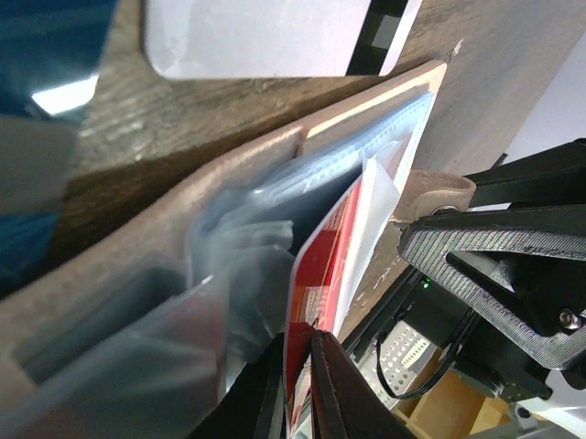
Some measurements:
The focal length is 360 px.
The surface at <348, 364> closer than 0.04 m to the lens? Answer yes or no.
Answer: No.
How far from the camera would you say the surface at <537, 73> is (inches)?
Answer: 10.8 in.
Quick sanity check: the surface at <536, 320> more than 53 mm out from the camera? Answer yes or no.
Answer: Yes.
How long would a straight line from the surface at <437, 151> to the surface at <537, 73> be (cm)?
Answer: 19.6 cm.
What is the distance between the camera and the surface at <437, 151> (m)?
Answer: 0.152 m.
